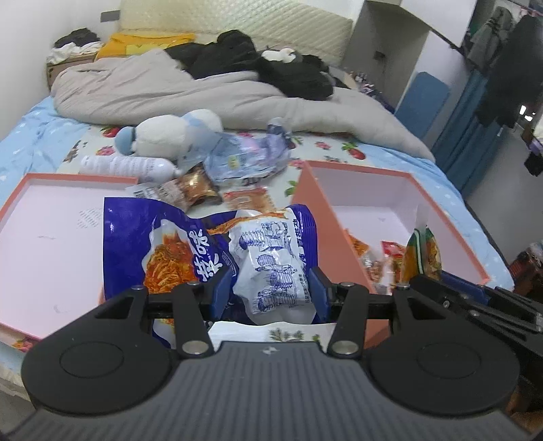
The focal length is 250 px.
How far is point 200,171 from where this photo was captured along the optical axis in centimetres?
50.8

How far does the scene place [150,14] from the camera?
4.136ft

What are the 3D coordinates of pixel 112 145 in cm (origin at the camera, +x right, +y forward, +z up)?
(-42.1, 56.1, 17.9)

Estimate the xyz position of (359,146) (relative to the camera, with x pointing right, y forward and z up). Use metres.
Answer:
(0.326, 0.875, 0.248)

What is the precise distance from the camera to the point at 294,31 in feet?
5.23

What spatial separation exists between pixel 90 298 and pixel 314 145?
73.8 cm

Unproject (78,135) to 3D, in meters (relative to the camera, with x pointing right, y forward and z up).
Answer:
(-0.568, 0.560, 0.230)

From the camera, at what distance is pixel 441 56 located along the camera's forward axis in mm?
1428

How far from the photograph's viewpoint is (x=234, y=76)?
80.8 centimetres

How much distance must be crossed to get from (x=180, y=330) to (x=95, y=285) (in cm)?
35.1

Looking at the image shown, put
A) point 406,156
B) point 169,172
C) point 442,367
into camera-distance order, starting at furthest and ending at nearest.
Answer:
point 406,156 → point 169,172 → point 442,367

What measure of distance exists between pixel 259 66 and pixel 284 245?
940 millimetres

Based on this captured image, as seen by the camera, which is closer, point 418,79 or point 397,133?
point 397,133

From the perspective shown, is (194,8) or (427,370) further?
(194,8)

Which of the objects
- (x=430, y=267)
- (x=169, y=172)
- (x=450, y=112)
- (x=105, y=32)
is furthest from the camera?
(x=450, y=112)

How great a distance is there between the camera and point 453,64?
1.49 m

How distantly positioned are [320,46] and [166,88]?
1557 mm

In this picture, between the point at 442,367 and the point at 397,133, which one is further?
the point at 397,133

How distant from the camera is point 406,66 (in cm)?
160.6

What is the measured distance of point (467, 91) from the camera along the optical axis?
165.5cm

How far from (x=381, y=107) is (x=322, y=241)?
1045 millimetres

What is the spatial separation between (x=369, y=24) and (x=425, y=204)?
198.0cm

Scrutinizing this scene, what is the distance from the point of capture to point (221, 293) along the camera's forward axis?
0.11 metres
